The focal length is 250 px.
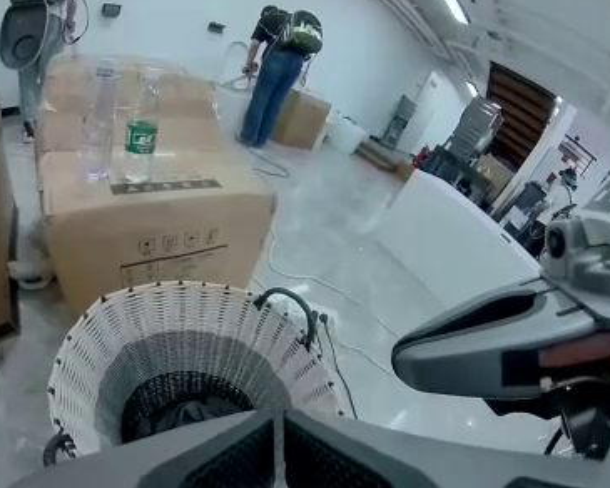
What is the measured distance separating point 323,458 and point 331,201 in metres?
2.110

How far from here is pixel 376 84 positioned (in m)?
3.849

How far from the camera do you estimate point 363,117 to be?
163.23 inches

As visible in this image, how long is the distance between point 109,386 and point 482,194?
178.35 inches

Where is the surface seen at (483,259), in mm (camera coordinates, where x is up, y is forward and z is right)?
(-62, 1384, 1085)

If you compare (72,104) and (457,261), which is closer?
(72,104)

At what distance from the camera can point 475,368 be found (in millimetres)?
96

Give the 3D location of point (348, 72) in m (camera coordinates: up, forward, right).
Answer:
(2.530, 3.460, 0.667)

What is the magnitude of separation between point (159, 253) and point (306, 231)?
1.097 metres

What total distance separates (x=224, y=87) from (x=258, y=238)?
2586mm

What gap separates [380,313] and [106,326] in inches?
45.67

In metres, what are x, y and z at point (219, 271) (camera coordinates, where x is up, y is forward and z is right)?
(-0.076, 0.697, -0.246)

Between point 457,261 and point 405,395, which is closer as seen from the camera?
point 405,395

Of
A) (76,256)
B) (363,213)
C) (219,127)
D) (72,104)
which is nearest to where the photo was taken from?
(76,256)

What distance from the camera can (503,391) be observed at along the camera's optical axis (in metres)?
0.088

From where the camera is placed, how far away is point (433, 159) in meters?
3.919

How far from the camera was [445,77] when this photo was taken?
415.1 centimetres

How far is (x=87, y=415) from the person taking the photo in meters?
0.228

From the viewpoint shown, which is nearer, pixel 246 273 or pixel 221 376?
pixel 221 376

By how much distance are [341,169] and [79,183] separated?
2922mm

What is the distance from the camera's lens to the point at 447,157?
375.8 centimetres

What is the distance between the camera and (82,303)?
1.374 ft

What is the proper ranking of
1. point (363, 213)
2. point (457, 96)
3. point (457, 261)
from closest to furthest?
point (457, 261) → point (363, 213) → point (457, 96)
